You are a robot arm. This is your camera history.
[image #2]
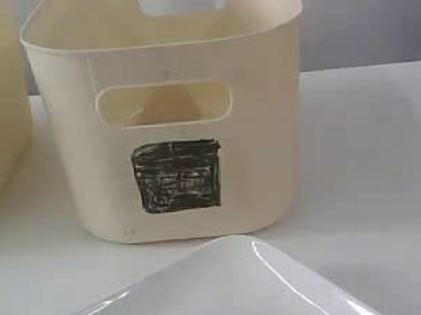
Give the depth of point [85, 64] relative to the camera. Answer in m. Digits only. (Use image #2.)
0.398
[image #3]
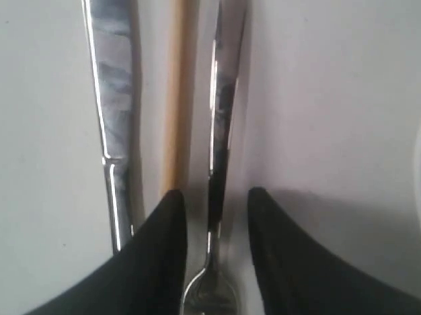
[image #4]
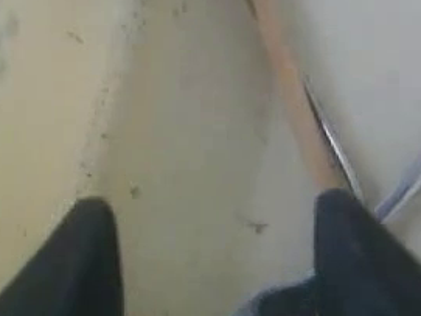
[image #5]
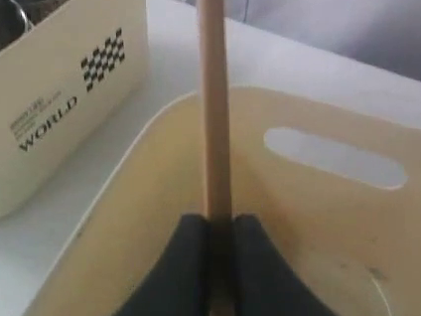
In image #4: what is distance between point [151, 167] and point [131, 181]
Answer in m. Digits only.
0.008
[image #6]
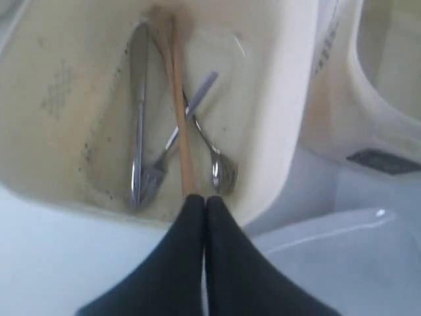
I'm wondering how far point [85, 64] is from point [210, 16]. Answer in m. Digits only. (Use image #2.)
0.285
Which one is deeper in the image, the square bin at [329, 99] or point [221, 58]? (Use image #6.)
point [221, 58]
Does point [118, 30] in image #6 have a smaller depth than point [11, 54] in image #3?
No
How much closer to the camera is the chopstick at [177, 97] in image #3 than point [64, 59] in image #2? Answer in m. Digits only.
0.276
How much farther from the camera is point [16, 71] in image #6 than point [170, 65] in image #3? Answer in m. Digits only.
0.087
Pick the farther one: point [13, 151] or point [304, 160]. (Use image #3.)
point [13, 151]
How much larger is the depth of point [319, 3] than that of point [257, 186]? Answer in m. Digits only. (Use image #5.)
0.179
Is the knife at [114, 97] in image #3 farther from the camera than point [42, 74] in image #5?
No
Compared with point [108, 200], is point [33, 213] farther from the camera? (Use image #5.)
Yes
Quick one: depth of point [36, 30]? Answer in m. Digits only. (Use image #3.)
0.129
